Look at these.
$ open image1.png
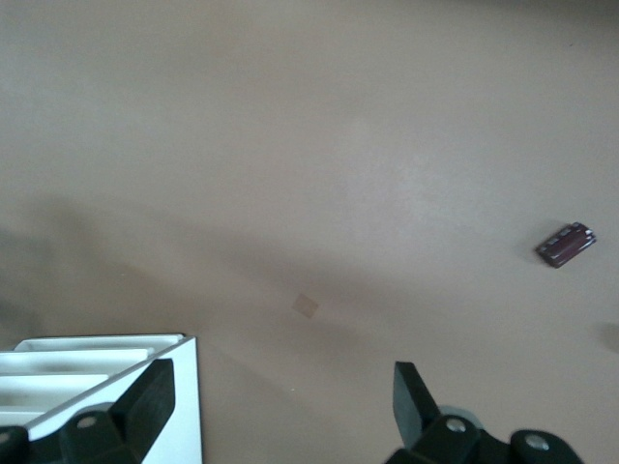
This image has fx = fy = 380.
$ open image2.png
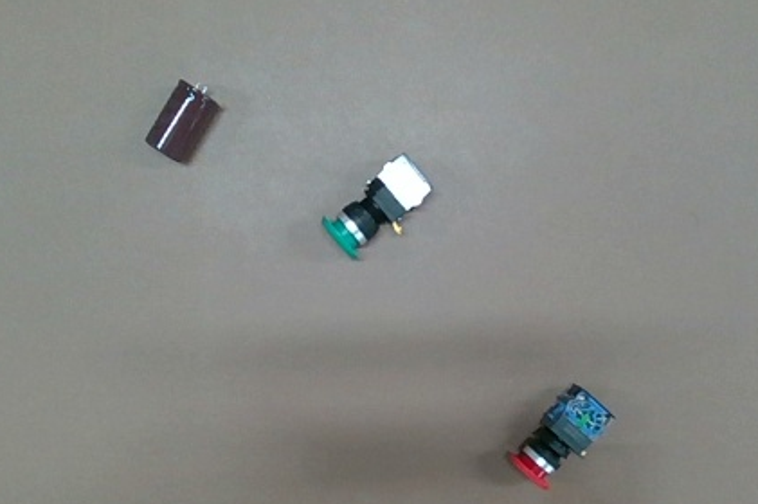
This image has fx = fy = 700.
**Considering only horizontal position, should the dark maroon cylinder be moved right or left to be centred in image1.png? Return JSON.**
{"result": "left"}

